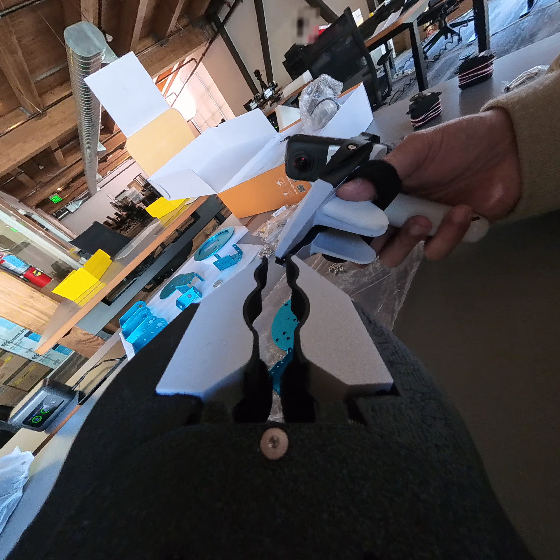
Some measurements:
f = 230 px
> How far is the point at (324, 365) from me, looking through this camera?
The depth is 0.07 meters.
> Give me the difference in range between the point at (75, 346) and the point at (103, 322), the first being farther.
The point at (75, 346) sits 1.00 meters further back.
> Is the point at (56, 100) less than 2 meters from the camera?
no
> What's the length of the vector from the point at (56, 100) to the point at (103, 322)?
Straight line: 6.68 meters.
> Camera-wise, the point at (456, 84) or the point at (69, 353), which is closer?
The point at (456, 84) is closer to the camera.
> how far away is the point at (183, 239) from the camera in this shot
Somewhere near 1.29 meters.
